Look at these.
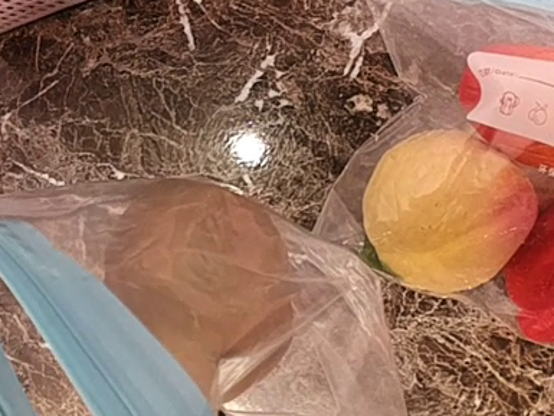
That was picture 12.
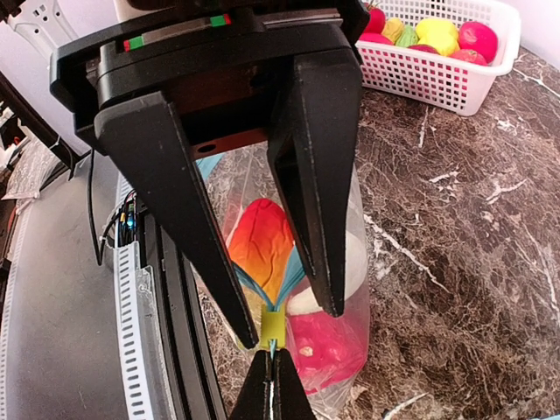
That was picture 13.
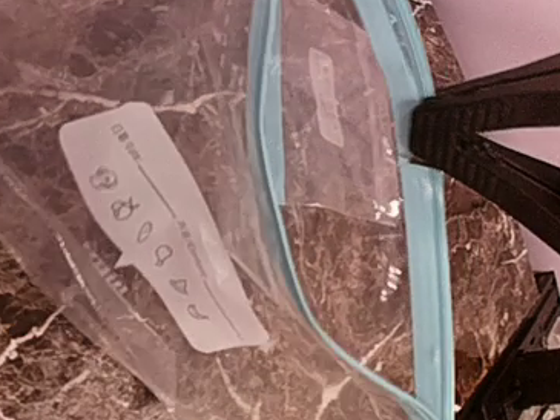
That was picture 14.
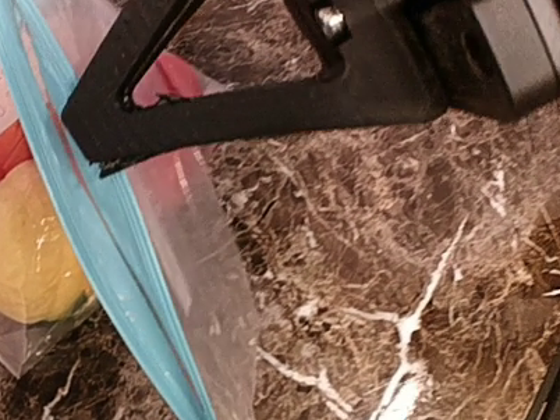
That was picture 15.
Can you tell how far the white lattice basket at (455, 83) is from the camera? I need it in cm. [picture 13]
29.4
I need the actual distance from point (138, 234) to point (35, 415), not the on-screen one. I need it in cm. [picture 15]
17.0
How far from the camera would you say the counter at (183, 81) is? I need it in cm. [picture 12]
32.4
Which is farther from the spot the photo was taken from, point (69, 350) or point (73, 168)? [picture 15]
point (69, 350)
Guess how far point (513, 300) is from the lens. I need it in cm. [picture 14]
58.3
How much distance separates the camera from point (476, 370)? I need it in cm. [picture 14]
49.5
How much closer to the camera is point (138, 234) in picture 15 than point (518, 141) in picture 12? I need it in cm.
6.7
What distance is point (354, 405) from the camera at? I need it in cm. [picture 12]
24.7
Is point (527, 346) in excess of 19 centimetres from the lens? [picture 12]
Yes
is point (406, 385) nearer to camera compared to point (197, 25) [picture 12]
Yes
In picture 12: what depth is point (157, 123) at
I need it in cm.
32.5
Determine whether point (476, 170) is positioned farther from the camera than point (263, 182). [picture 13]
No
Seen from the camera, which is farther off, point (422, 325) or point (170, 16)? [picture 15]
point (422, 325)
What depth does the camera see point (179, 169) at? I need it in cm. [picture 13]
6.8
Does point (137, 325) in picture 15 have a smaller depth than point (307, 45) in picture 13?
No
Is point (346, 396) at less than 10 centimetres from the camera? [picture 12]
No
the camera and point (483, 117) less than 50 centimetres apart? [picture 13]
Yes
